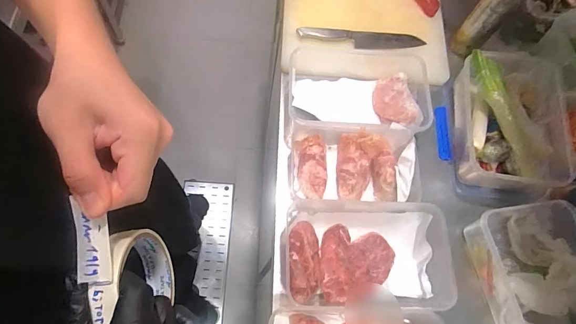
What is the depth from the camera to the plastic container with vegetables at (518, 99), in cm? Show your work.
Edges: (514, 52), (514, 189)
True size across the line of sight ~ 25.6 cm
Size in the image = 189 - 52 = 137 px
Focal length ~ 340 px
Depth = focal length * true size / size in the image = 340 * 25.6 / 137 = 63.5 cm
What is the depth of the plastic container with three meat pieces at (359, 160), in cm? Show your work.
Edges: (289, 161), (413, 165)
True size across the line of sight ~ 22.3 cm
Size in the image = sqrt((413 - 289)**2 + (165 - 161)**2) = 124 px
Depth = focal length * true size / size in the image = 340 * 22.3 / 124 = 61.1 cm
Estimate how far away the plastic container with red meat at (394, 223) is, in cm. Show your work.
Edges: (279, 251), (451, 256)
True size across the line of sight ~ 28.7 cm
Size in the image = sqrt((451 - 279)**2 + (256 - 251)**2) = 172 px
Depth = focal length * true size / size in the image = 340 * 28.7 / 172 = 56.7 cm
